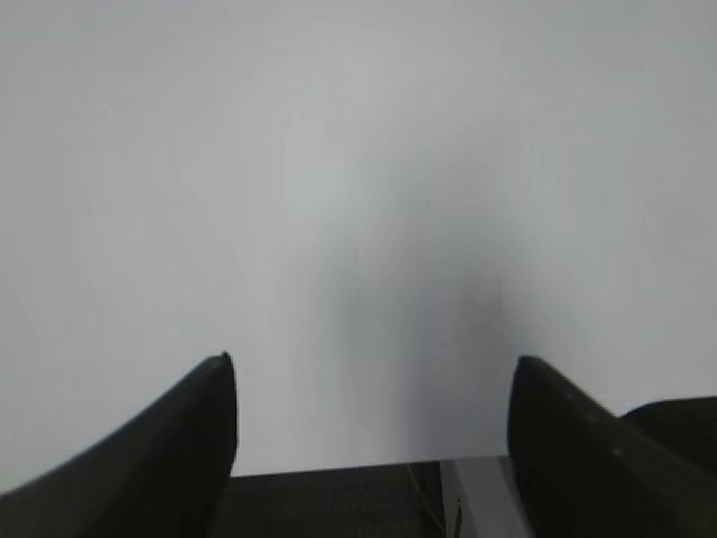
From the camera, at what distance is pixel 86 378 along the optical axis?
271mm

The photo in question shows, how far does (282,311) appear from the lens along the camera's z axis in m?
0.263

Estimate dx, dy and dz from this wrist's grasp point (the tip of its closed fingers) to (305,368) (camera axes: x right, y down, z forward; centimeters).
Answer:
(-2.9, 2.3, 14.4)

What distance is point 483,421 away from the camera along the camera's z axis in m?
0.262

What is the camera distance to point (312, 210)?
259 millimetres

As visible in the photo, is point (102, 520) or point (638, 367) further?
point (638, 367)

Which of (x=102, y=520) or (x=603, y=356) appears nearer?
(x=102, y=520)

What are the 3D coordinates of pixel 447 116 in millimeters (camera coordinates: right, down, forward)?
(39, -63, 253)

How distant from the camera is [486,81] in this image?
9.87 inches

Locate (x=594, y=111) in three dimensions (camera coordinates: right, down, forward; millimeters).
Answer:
(105, -64, 250)

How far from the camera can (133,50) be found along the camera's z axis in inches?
10.27

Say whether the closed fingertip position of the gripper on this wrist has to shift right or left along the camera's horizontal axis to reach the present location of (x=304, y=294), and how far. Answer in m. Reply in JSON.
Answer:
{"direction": "left", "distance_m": 0.030}

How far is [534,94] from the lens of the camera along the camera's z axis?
0.819ft

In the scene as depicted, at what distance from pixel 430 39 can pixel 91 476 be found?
0.756ft

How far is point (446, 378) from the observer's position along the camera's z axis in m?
0.261

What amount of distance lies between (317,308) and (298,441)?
6.5 cm

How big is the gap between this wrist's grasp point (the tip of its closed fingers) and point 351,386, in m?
0.147

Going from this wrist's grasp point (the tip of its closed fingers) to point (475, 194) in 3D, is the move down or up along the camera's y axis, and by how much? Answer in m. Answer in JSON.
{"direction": "up", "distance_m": 0.060}

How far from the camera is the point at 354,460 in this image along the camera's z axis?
26.6 cm

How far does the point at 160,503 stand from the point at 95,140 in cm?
22.7

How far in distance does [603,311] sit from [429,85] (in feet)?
0.430

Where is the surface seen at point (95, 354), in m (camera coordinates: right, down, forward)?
(-0.129, 0.049, 0.269)

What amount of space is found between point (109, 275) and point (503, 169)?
194 mm

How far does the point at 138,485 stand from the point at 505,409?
0.710ft
